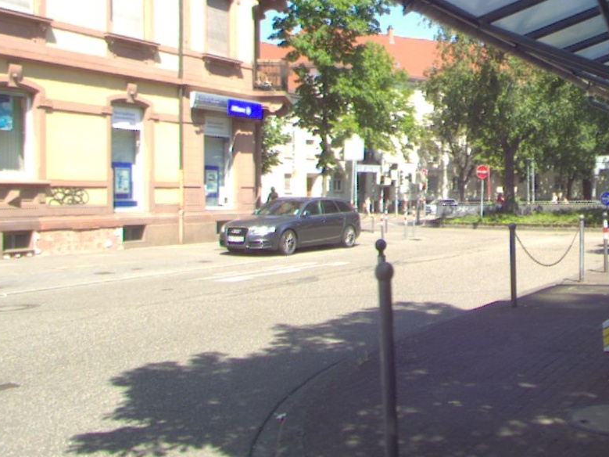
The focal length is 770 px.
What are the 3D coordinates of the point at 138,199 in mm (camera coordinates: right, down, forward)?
(-4552, -824, 23081)

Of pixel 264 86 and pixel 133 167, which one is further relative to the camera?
pixel 264 86

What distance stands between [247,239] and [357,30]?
1071 cm

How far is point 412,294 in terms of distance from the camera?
11.5 metres

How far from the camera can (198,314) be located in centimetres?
997

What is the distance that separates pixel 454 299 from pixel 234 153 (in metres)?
15.4

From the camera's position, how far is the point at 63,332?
8909mm

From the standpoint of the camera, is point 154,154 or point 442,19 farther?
point 154,154

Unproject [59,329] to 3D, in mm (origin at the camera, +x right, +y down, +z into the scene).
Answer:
(-2630, 1057, 9240)

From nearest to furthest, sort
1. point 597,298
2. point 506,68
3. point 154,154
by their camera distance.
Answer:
point 597,298 → point 154,154 → point 506,68

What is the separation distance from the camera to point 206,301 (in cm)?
1122

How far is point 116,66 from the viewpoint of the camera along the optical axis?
70.7 ft

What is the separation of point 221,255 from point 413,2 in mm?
15523

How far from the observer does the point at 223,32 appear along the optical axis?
2492 centimetres

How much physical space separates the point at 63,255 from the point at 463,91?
873 inches

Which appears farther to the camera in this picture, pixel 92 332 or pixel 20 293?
pixel 20 293

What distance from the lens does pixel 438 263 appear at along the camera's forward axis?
16.3 m

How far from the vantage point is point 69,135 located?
20570 millimetres

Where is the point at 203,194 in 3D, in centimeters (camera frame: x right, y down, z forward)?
(-292, -101, 2409)

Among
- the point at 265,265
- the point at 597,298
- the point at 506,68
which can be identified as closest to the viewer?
the point at 597,298

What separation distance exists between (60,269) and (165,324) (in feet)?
27.3

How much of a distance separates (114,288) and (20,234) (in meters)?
6.92

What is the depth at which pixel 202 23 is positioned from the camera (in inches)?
942
